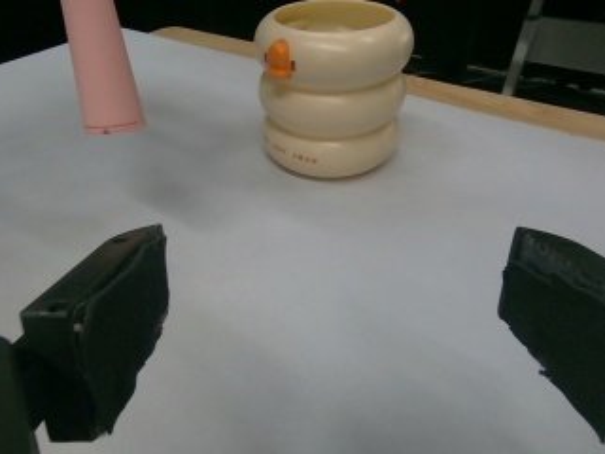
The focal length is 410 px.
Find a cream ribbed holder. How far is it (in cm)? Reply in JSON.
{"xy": [333, 42], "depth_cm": 23.3}
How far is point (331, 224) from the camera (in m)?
0.258
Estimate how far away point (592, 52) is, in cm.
134.9
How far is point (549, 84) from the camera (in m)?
1.770
